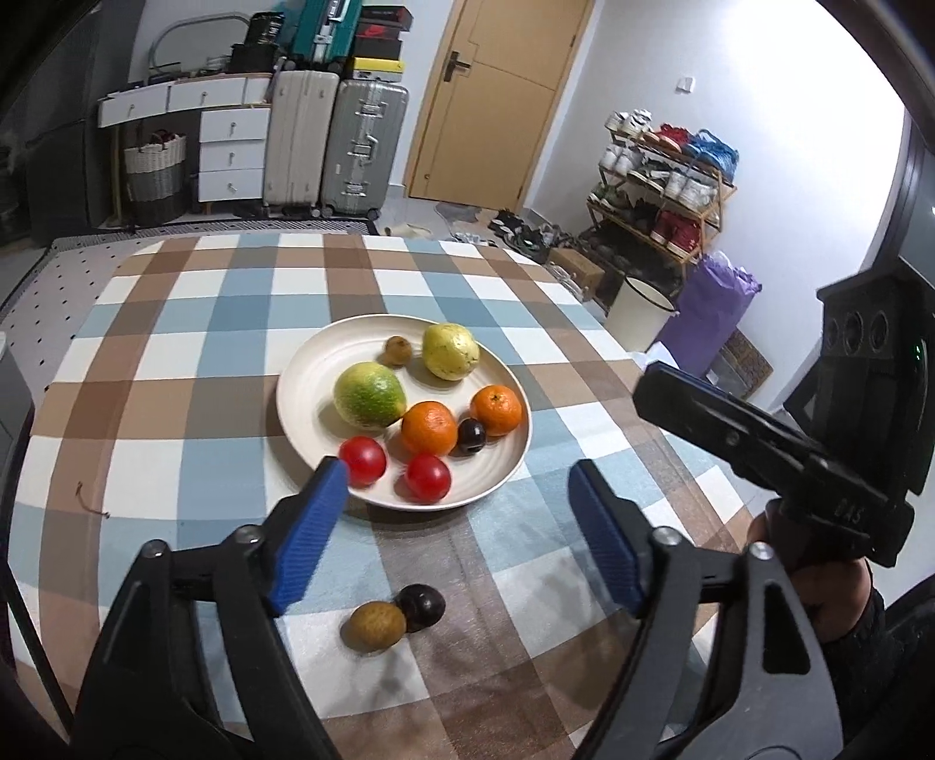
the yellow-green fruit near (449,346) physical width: 48 millimetres
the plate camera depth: 248 millimetres
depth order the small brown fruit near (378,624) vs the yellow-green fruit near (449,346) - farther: the yellow-green fruit
